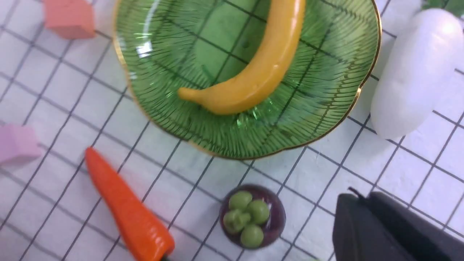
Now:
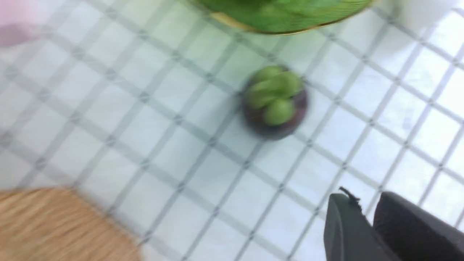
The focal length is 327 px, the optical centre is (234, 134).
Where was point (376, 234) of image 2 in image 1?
on the gripper
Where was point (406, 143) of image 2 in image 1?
hidden
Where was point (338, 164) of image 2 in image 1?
out of view
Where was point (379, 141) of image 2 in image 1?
hidden
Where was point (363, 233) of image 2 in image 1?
on the gripper
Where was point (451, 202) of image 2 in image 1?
out of view
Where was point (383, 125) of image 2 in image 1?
hidden
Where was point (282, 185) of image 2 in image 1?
out of view
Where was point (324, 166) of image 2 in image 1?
out of view
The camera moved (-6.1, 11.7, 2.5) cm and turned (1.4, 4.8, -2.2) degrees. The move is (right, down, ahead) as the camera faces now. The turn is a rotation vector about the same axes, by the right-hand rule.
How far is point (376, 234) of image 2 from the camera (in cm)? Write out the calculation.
In image 1: it moves with the camera, so can't triangulate
Depth by eye ≈ 9.1 cm
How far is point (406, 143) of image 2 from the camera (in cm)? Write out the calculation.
In image 1: hidden, so can't triangulate
Depth by eye ≈ 31.7 cm
